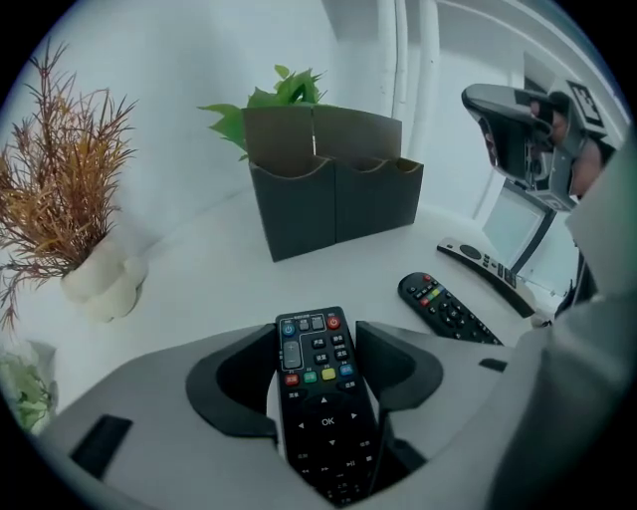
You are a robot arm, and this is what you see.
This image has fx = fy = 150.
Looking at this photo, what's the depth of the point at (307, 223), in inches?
6.5 inches
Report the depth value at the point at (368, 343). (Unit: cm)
7.5 centimetres
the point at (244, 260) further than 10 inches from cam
no
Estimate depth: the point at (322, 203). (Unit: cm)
15.9 centimetres
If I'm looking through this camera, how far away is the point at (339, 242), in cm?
19.6 centimetres
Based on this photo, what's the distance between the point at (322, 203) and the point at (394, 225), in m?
0.130 metres
